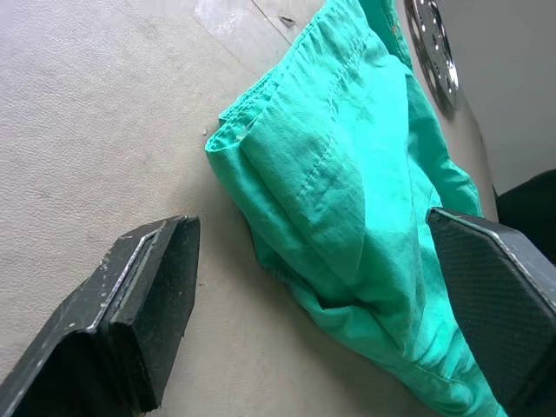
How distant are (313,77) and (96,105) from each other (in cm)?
7.3

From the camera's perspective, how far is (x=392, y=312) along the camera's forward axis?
0.409 ft

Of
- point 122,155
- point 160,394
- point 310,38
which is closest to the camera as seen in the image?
point 160,394

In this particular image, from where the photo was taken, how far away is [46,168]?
7.9 centimetres

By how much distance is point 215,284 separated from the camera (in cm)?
10.5

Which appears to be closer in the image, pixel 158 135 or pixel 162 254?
pixel 162 254

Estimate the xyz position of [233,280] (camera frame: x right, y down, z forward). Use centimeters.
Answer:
(-1.5, 2.3, 11.0)

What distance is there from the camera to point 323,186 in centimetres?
10.7

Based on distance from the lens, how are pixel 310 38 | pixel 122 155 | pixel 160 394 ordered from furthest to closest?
pixel 310 38 → pixel 122 155 → pixel 160 394

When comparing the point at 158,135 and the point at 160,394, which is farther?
the point at 158,135

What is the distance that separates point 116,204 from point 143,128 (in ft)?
0.081

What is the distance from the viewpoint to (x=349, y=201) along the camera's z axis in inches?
4.31

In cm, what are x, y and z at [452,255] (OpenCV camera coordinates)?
(4.5, 1.2, 8.8)

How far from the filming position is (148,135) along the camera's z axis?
0.100 metres

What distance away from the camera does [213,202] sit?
0.111 m

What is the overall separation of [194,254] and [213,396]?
43 mm

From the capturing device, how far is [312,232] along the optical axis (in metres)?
0.106

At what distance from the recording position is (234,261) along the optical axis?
0.368 feet

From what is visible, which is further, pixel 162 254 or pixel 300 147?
pixel 300 147

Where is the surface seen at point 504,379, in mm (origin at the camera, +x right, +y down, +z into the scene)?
(45, 34, 67)

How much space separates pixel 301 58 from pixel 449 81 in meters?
0.477
